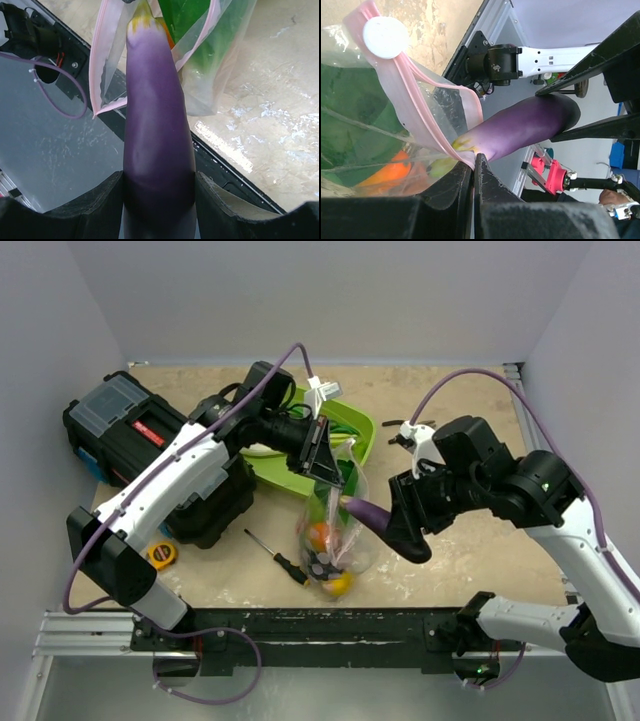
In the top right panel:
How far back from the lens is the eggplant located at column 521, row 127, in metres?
Approx. 0.195 m.

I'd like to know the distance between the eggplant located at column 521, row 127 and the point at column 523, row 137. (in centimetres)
Approx. 1.0 cm.

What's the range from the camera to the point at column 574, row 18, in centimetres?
Approx. 64.5 cm.

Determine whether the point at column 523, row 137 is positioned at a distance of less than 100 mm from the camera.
No.

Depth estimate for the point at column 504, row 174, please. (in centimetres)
Approx. 75.0 cm.

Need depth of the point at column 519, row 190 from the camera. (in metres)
Approx. 0.854 m.

